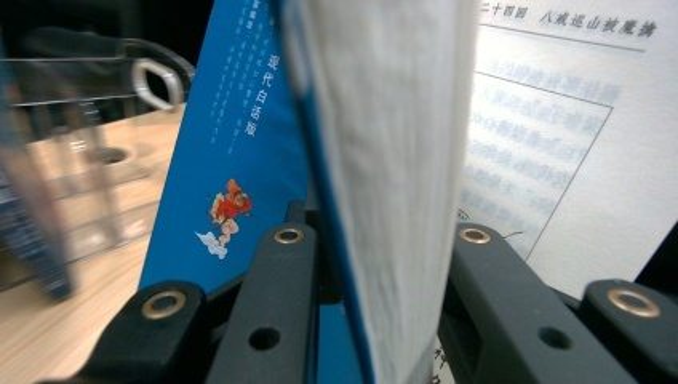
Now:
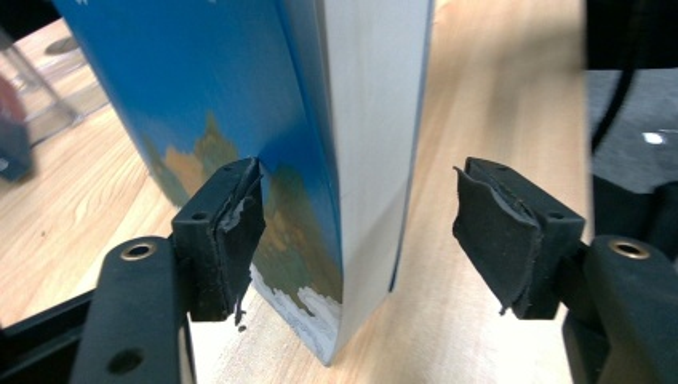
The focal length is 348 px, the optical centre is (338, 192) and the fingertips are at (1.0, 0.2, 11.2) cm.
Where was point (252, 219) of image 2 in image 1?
out of view
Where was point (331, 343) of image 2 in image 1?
out of view
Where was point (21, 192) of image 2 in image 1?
[59, 311]
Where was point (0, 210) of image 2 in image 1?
[33, 329]
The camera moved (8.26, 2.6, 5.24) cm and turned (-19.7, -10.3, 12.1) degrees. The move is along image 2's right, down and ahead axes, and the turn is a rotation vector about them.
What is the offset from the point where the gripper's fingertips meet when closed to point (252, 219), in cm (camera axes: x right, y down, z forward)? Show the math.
Same point in image 1: out of view, so can't triangulate
Estimated depth ≈ 8.9 cm
Right of the camera = (x - centre x) * depth / focal length = (252 - 338) * 8.9 / 348 = -2.2 cm
Down from the camera = (y - centre y) * depth / focal length = (219 - 192) * 8.9 / 348 = 0.7 cm
From the fingertips = (right, down, depth) - fingertips = (-2.2, 0.7, 8.9) - (1.0, 0.2, 11.2) = (-3.2, 0.5, -2.3) cm
Would closing now pinch that exact spot? maybe
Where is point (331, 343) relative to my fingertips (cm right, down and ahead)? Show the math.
Same point in image 1: out of view, so can't triangulate
Estimated depth ≈ 13.5 cm
Right of the camera = (x - centre x) * depth / focal length = (331 - 338) * 13.5 / 348 = -0.3 cm
Down from the camera = (y - centre y) * depth / focal length = (343 - 192) * 13.5 / 348 = 5.9 cm
From the fingertips = (right, down, depth) - fingertips = (-0.3, 5.9, 13.5) - (1.0, 0.2, 11.2) = (-1.3, 5.7, 2.3) cm
Would closing now pinch that exact spot? no
